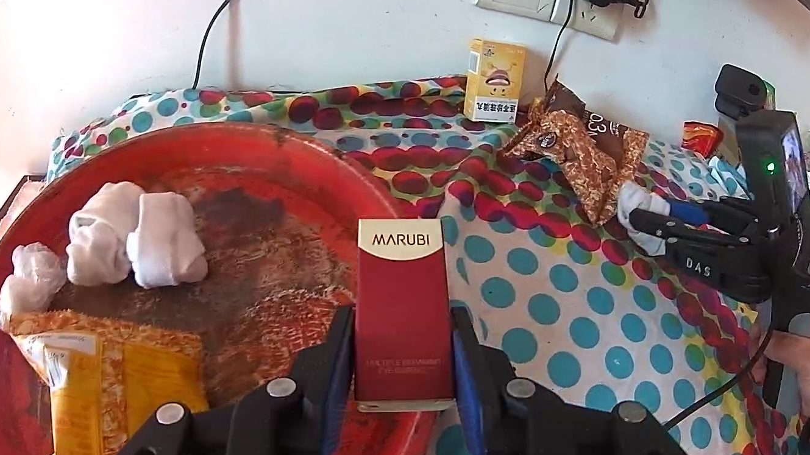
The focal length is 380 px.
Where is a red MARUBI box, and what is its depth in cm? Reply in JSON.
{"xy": [401, 313], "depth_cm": 10.0}
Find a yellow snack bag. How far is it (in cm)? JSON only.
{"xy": [102, 380], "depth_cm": 10.5}
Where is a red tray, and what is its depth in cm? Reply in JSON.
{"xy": [309, 155], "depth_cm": 26.3}
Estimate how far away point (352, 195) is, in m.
0.251
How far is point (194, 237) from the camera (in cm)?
19.8
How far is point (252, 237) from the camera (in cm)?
24.2
